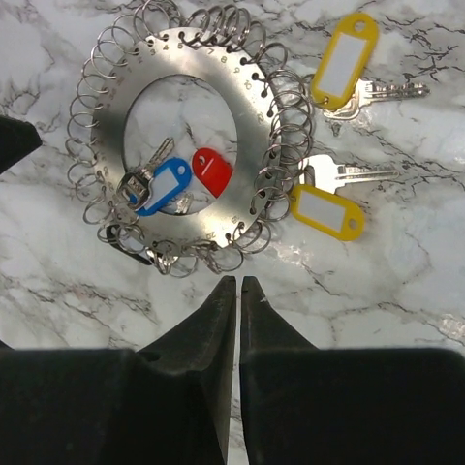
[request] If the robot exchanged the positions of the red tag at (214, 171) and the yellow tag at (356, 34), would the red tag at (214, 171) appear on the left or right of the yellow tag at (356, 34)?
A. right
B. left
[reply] A
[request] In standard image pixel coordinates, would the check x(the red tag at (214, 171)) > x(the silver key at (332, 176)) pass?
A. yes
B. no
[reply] B
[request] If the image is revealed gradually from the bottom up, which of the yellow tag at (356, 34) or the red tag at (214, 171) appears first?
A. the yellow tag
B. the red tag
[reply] B
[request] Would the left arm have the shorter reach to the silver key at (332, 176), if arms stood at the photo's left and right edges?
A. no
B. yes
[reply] A
